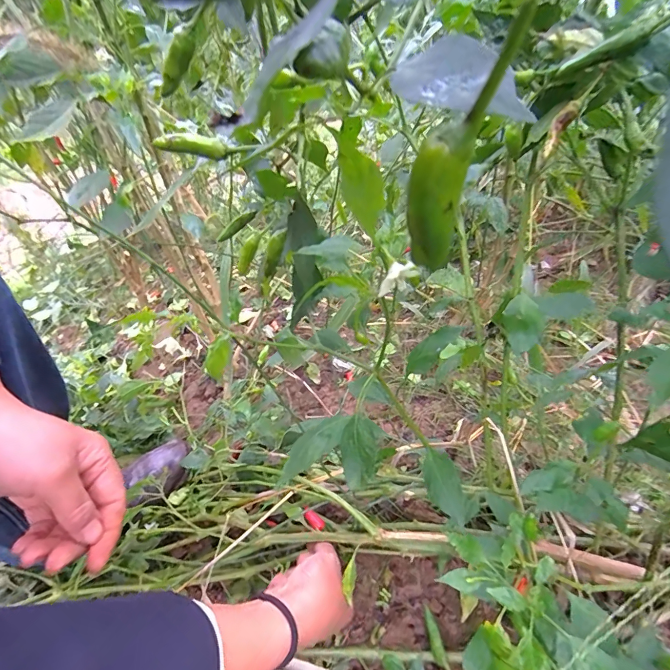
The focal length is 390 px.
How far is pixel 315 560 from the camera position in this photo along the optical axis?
1.096 feet

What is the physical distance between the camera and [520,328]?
0.859 feet

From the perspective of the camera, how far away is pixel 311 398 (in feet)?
2.02

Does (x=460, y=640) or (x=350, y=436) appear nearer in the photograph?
(x=350, y=436)

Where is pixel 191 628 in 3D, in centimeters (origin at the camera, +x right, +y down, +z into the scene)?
(-8.6, 17.6, 23.5)

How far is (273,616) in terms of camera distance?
10.89 inches

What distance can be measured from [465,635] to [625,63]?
441 millimetres

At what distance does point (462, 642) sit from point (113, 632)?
291 mm

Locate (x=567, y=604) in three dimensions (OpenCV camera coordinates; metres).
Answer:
(0.157, 0.182, 0.265)

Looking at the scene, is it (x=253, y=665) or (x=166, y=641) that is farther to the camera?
(x=253, y=665)

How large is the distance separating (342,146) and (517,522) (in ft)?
0.86

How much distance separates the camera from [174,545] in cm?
45.5

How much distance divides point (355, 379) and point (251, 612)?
14.63 inches

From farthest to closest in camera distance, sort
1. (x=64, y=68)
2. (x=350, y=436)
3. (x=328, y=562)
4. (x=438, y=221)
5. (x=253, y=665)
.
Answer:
1. (x=64, y=68)
2. (x=328, y=562)
3. (x=253, y=665)
4. (x=350, y=436)
5. (x=438, y=221)

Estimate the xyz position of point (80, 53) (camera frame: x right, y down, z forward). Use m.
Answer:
(-0.296, -0.327, 0.456)

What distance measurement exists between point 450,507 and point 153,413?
580mm

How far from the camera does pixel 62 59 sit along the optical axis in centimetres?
45.5

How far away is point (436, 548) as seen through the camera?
0.39 m

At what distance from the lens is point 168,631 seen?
22.7cm

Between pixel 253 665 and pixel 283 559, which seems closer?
pixel 253 665

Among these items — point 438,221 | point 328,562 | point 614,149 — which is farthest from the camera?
point 328,562

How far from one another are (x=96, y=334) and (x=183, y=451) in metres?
0.46

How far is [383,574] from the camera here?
1.342ft
